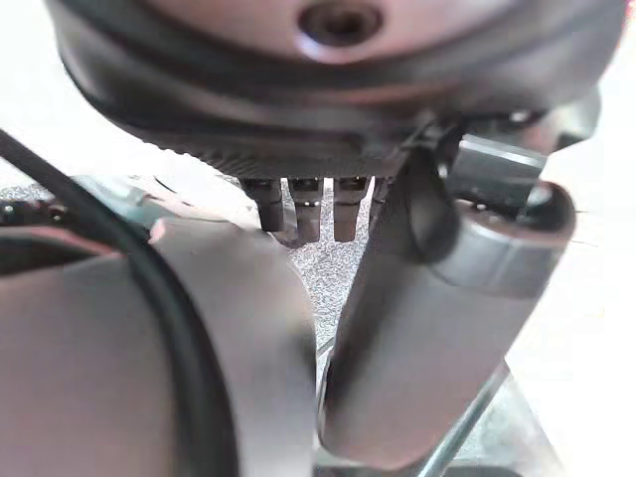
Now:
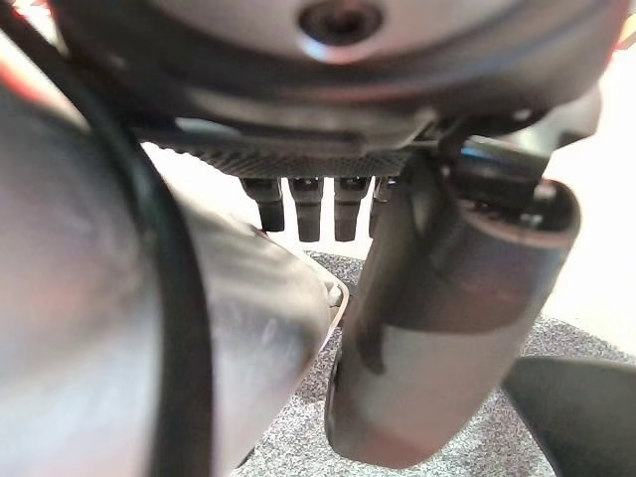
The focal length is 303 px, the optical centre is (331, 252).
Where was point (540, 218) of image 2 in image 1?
moved
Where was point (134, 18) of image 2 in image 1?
on the gripper
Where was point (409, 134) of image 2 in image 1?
on the gripper
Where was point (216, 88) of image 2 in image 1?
on the gripper
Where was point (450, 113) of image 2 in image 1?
on the gripper
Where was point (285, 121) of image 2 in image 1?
on the gripper
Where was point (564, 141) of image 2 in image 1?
on the gripper
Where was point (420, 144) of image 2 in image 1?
on the gripper
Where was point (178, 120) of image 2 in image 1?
on the gripper
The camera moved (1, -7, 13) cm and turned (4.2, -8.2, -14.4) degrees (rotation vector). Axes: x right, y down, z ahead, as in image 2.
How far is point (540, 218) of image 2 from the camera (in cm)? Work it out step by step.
In image 1: it moved, so can't triangulate
Depth ≈ 7.4 cm
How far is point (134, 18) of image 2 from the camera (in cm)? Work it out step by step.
In image 1: it moves with the camera, so can't triangulate
Depth ≈ 4.4 cm
